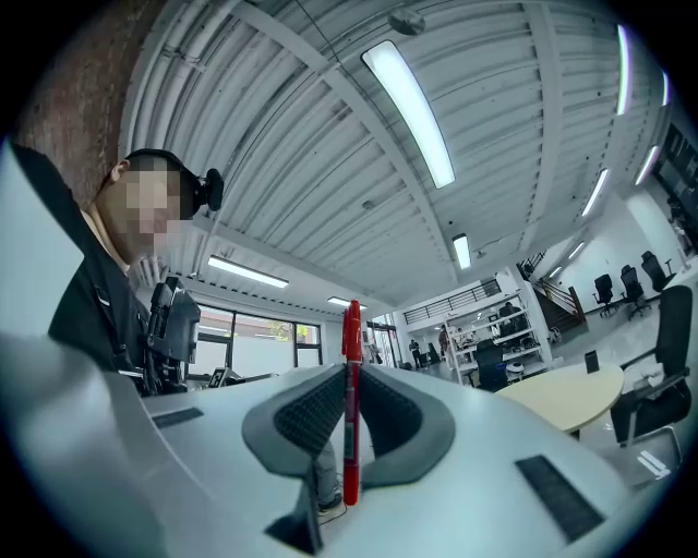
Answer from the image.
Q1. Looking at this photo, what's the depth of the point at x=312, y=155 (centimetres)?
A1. 125.5

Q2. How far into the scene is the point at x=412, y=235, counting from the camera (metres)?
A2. 2.423

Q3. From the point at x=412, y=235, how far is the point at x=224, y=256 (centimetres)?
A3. 296.5

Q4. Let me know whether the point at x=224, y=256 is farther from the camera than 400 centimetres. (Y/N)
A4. N.

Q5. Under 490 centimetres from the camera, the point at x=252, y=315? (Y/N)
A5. Y.

